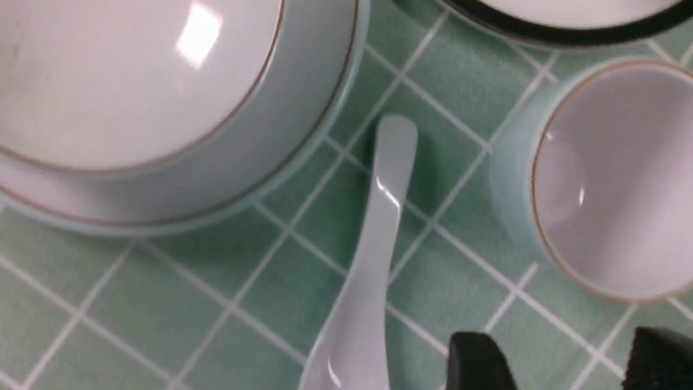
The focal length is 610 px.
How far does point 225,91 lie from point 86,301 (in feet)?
0.354

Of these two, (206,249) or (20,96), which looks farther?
(206,249)

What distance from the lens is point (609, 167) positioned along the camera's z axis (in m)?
0.253

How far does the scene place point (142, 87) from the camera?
23.8cm

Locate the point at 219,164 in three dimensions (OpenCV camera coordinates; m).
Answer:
(-0.050, -0.012, 0.242)

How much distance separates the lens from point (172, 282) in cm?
25.6

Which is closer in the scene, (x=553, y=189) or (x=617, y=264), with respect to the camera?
(x=617, y=264)

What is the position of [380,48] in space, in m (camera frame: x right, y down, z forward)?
(0.014, -0.062, 0.262)

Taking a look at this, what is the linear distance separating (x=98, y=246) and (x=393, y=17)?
6.10 inches

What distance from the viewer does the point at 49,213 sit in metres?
0.232

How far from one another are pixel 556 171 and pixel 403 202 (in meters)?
0.068

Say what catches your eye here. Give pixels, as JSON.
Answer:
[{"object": "cup", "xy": [633, 178]}]

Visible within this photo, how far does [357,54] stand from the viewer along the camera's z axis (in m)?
0.241

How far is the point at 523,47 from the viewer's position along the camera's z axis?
10.64 inches

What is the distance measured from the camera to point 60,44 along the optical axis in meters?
0.237

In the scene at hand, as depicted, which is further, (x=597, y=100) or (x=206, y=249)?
(x=206, y=249)

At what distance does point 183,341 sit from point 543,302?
0.157 m

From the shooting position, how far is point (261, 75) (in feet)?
0.689
